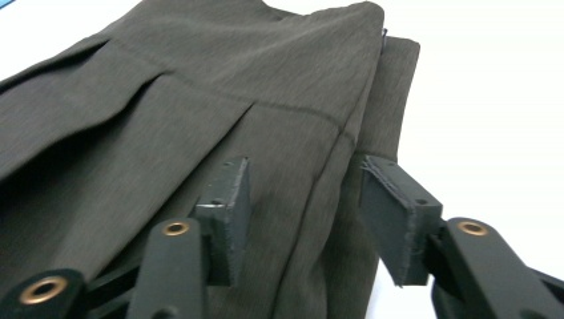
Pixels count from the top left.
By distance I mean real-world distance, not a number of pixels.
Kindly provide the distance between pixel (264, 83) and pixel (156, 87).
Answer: The distance is about 71 mm.
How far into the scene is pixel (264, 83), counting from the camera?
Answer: 181 mm from the camera.
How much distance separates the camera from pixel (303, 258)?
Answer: Approximately 112 mm.
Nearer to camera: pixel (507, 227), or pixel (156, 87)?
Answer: Pretty sure it's pixel (507, 227).
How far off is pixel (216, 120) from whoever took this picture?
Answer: It's about 171 mm away.
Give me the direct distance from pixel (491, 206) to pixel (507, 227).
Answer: It's about 14 mm.
